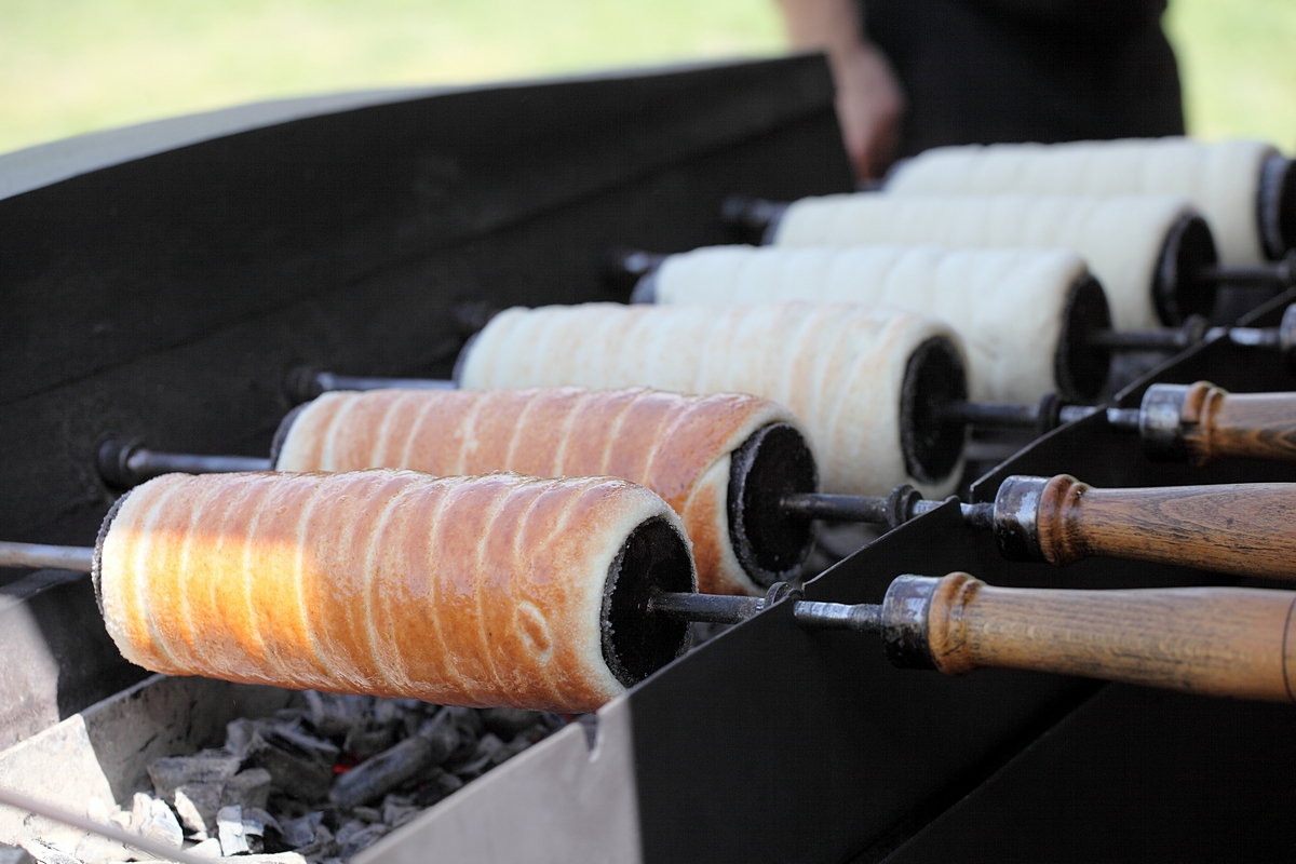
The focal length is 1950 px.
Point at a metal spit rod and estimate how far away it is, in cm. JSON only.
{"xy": [754, 605], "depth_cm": 73.6}
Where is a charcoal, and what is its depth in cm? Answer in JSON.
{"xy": [396, 765], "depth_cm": 88.5}
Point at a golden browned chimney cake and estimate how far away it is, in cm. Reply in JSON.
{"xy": [395, 584], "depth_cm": 75.9}
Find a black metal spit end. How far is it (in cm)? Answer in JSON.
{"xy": [156, 463], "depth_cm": 94.8}
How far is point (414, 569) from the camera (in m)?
0.757
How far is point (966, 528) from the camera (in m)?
0.782
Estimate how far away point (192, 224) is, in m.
0.996
